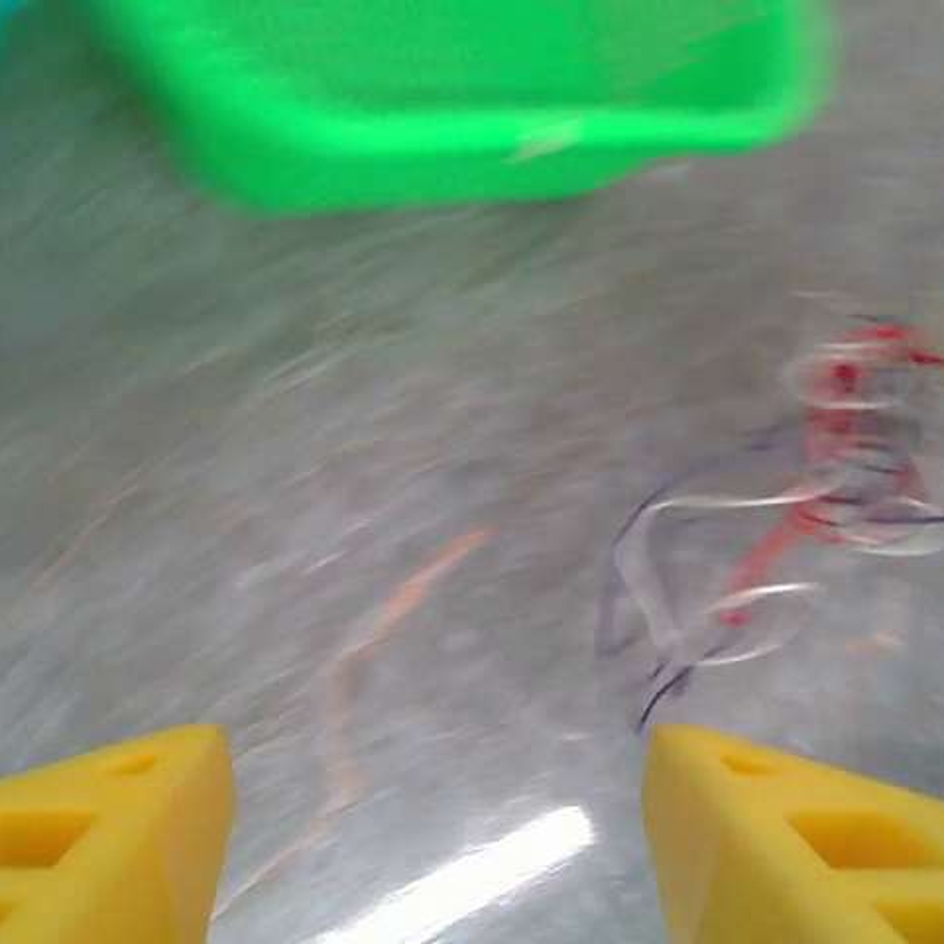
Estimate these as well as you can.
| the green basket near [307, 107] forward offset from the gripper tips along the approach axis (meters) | 0.148 |
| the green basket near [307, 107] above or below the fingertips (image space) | above |
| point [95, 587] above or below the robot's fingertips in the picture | above |
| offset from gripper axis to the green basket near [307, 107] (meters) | 0.034 left / 0.071 up |
